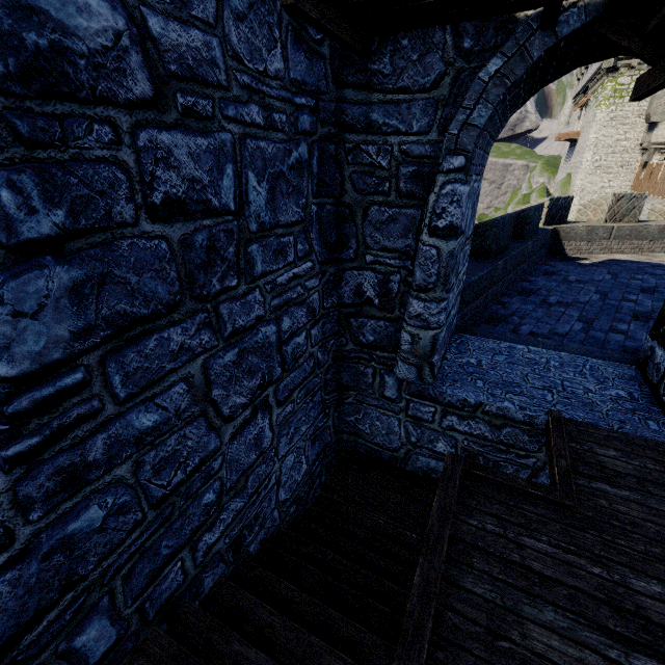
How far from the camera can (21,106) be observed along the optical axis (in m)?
1.53

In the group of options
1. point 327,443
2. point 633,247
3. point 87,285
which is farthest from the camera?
point 633,247

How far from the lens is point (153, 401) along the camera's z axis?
248 centimetres

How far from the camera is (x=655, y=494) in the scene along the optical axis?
329 centimetres

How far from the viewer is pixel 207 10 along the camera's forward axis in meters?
2.25

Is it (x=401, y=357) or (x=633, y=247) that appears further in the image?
(x=633, y=247)

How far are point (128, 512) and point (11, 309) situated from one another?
5.53ft

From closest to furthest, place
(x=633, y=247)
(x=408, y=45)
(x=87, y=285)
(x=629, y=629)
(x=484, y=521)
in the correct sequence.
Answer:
(x=87, y=285), (x=629, y=629), (x=484, y=521), (x=408, y=45), (x=633, y=247)

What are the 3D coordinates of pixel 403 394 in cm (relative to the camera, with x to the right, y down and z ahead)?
(111, 96, 517)

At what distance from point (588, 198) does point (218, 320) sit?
38500 millimetres

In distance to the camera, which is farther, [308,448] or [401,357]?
[308,448]

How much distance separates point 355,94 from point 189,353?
336 centimetres

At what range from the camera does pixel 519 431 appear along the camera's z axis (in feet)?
14.9

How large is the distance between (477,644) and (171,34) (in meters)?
4.45

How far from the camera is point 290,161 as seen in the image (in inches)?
134

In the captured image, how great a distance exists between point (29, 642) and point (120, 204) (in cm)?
272

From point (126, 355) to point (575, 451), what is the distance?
180 inches

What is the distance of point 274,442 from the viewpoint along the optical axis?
4246 mm

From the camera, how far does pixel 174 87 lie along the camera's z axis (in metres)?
2.15

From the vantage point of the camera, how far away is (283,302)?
12.4 ft

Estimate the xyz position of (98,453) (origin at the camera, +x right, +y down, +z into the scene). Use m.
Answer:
(-1.54, 0.79, 2.18)

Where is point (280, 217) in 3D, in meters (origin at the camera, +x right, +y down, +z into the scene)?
(-0.54, -1.18, 3.42)

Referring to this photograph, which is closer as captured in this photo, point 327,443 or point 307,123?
point 307,123
